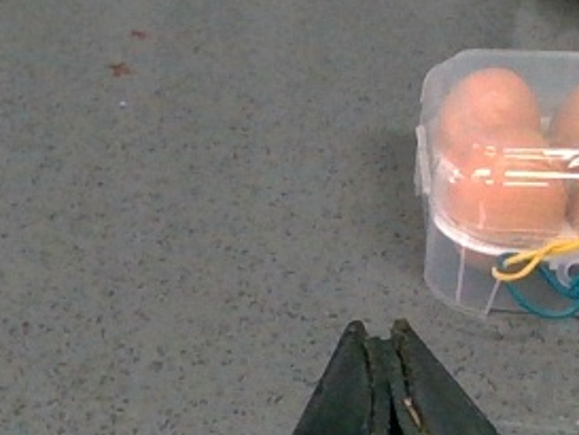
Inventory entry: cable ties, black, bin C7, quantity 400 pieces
Question: How far back from the lens is the box seen at x=567, y=189? Use a full sentence.
Answer: From the look of it, the box seen at x=567, y=189 is 28.5cm from the camera.

Question: Let me know the depth of the point at x=168, y=111. Use a full sentence.
Answer: The photo places the point at x=168, y=111 at a depth of 42.2cm.

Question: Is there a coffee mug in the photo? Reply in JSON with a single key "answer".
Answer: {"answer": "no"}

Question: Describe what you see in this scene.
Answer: A clear plastic container holding round, orange-brown items that look like eggs sits on a grey speckled surface, partly cut off by the right edge. A yellow band and a blue-green one are at the front of the container. The dark tips of a gripper reach in from the bottom, and there are a couple of small reddish marks on the surface at the upper left.

Question: How far from the camera would you say the point at x=312, y=143 is? Use a full sentence.
Answer: The scene depth at the point at x=312, y=143 is 40.4cm.

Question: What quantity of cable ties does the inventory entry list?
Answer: The entry lists 400 pieces.

Question: Less than 45cm between the lens and the point at x=41, y=219?
Answer: Yes

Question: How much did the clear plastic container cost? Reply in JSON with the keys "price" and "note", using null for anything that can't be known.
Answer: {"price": null, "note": "The photo doesn't show what the container cost, so I can't tell."}

